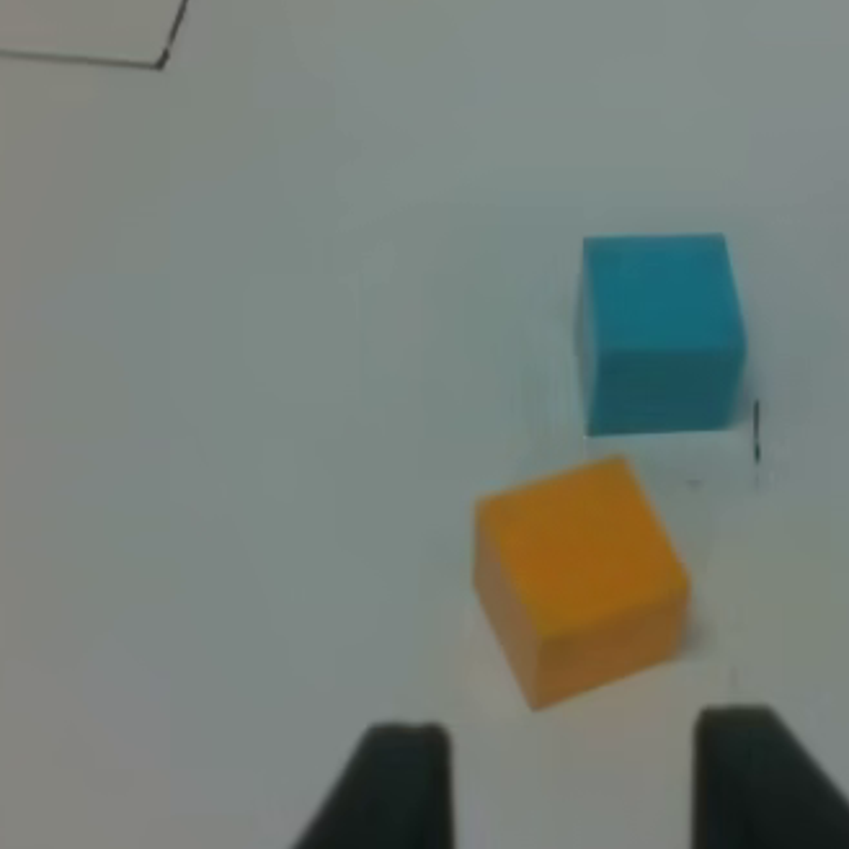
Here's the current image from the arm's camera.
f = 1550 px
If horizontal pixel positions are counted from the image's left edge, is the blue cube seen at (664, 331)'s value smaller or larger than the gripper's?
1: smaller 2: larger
2
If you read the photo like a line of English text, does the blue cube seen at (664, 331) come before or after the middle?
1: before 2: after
2
